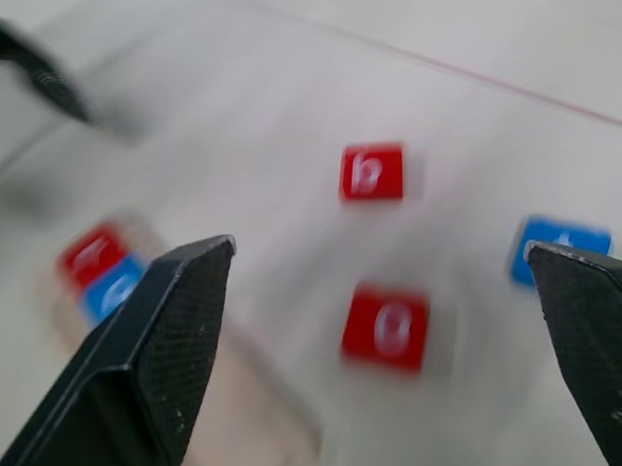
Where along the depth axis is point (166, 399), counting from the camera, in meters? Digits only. 0.07
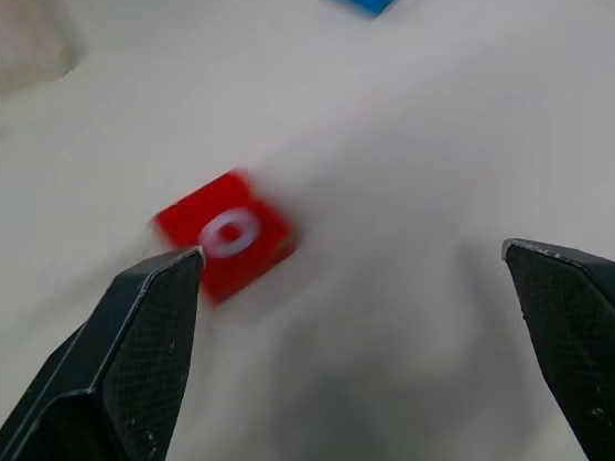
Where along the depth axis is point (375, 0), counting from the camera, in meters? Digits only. 0.19
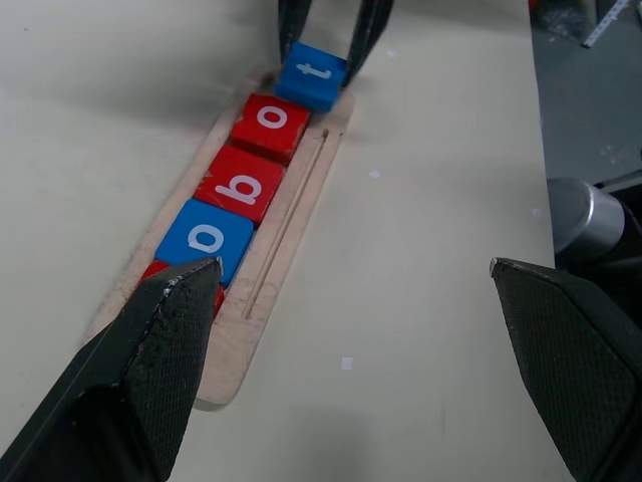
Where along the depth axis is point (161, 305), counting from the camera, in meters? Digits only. 0.07
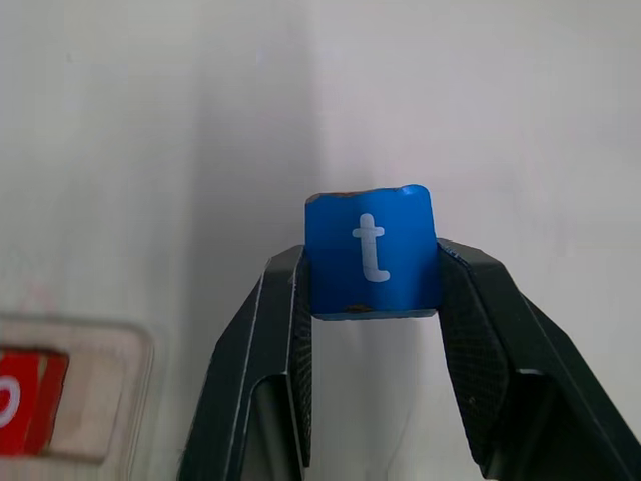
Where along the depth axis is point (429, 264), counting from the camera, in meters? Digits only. 0.09
